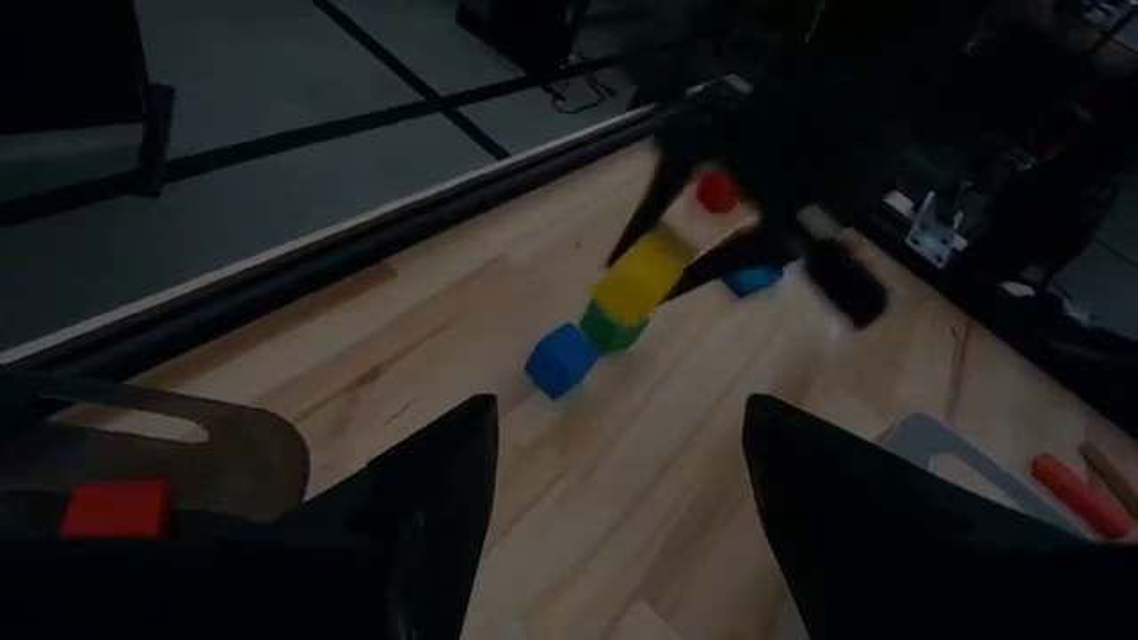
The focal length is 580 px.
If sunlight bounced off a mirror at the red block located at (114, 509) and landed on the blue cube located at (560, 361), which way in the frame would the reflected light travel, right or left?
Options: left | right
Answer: right
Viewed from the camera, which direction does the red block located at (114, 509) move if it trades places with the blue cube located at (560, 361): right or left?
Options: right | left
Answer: right
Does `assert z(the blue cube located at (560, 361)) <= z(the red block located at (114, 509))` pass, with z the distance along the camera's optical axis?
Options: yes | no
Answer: no
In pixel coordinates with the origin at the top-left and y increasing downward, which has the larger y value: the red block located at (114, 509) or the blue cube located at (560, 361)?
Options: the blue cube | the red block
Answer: the red block
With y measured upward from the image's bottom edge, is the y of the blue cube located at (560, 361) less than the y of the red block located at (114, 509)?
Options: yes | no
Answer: no
